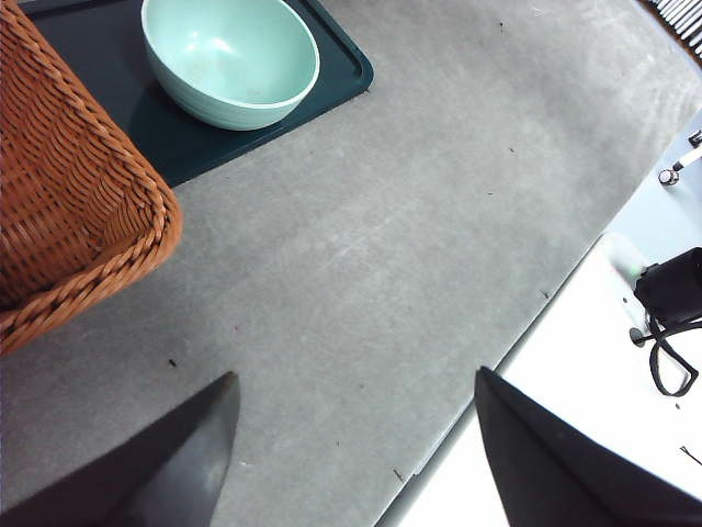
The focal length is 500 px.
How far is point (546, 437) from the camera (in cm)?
8.7
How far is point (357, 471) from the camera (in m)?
0.316
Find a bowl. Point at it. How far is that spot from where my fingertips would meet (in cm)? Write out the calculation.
Where the fingertips would meet: pixel (363, 383), depth ~ 12.3 cm
Bowl: pixel (237, 60), depth ~ 39.8 cm
Ahead = object depth - fingertip depth = 39.8 - 12.3 = 27.5 cm
Right of the fingertips ~ -9.8 cm
Down from the fingertips ~ -19.1 cm
Total distance = sqrt(ahead**2 + right**2 + down**2) = sqrt(27.5**2 + (-9.8)**2 + (-19.1)**2) = 34.9 cm
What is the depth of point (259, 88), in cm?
39.4
